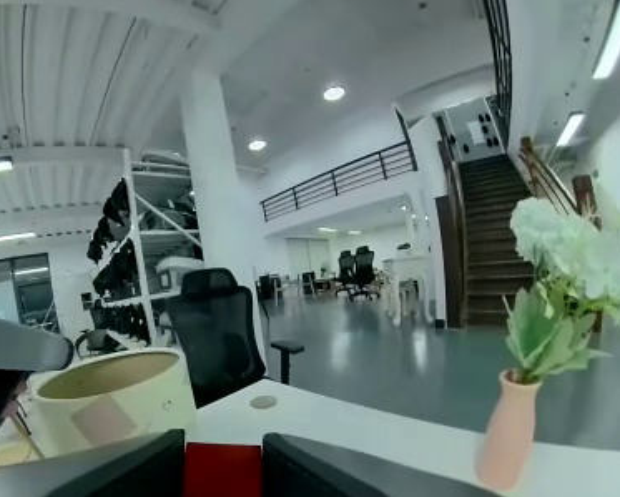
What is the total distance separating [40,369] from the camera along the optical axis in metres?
0.081

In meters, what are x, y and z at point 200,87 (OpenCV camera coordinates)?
(-0.697, -1.214, 1.642)

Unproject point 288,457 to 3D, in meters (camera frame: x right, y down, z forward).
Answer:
(-0.003, 0.073, 0.070)

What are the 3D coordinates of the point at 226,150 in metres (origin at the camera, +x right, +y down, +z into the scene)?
(-0.539, -0.705, 1.704)

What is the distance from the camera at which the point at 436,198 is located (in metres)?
2.555

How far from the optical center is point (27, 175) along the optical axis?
1980mm

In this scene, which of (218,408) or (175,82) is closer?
(218,408)

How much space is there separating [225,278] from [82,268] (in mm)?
4586

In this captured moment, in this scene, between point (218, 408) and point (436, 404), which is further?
point (436, 404)

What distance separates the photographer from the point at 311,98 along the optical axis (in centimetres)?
588.9

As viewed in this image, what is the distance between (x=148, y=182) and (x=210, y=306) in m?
1.017

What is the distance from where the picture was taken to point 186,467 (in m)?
0.068

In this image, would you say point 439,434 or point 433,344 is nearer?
point 439,434

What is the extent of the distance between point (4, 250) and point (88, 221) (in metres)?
1.908

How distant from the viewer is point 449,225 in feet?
8.297

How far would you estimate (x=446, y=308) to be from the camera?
2.470 meters

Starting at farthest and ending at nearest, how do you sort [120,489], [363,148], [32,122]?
[363,148] > [32,122] > [120,489]

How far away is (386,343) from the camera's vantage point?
7.840ft

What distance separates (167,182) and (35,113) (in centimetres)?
158.7

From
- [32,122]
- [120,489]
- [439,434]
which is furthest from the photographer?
[32,122]

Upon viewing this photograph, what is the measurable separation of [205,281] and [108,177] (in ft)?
10.269

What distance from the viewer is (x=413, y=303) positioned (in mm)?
3586

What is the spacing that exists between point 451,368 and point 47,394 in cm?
212.4
